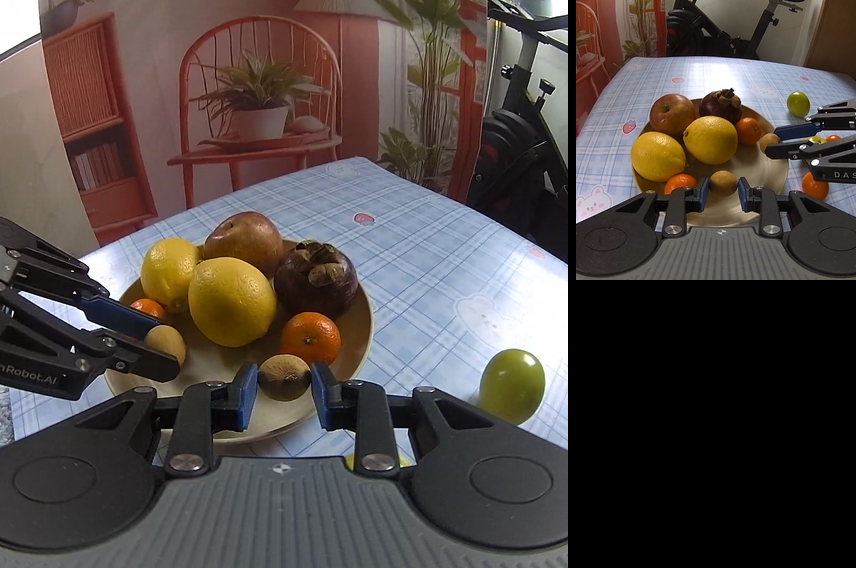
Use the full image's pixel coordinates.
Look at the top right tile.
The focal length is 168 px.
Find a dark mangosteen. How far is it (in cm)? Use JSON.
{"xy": [720, 105], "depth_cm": 21.3}
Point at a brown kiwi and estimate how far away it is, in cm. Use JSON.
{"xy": [723, 183], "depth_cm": 14.1}
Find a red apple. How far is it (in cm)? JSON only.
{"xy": [671, 114], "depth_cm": 18.7}
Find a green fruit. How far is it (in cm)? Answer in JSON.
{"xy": [798, 104], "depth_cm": 27.4}
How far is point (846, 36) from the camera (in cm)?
44.8
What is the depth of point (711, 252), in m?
0.049
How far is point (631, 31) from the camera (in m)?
0.634
